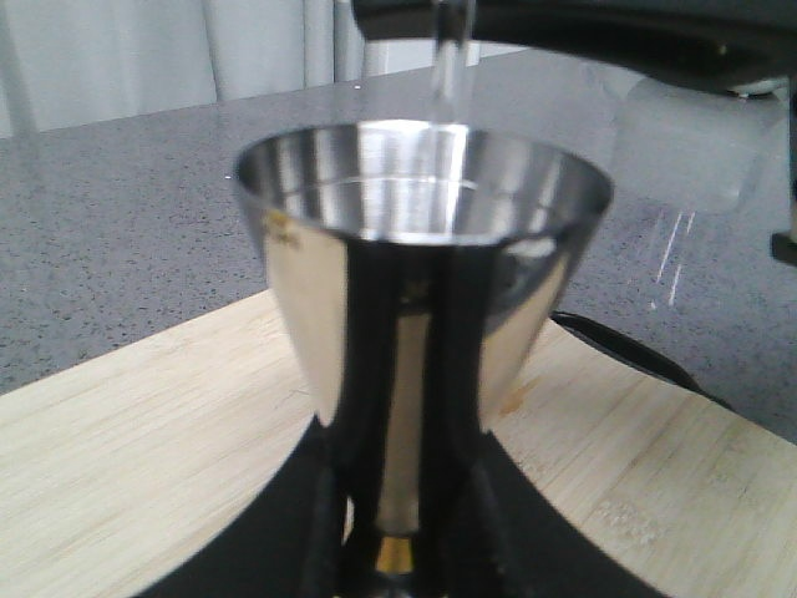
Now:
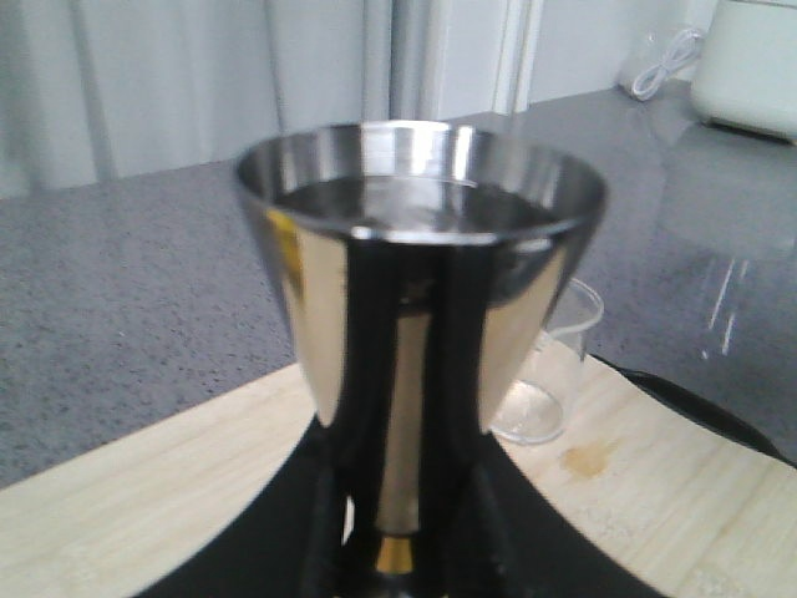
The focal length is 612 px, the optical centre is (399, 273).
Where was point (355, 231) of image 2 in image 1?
moved
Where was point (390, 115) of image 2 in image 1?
[334, 72]
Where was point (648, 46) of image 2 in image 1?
out of view
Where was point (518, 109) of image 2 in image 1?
[469, 63]
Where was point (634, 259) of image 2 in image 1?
hidden
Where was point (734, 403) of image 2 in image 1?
[661, 342]
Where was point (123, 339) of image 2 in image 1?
[26, 294]
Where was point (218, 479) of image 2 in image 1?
[109, 430]
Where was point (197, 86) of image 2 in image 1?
[119, 34]
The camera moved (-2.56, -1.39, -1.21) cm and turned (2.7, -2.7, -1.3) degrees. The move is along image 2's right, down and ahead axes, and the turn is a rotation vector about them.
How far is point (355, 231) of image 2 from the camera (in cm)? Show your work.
Match in image 1: it moved, so can't triangulate
Depth ≈ 6.1 cm
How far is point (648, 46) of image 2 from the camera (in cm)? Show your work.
Match in image 1: out of view, so can't triangulate
Depth ≈ 102.0 cm
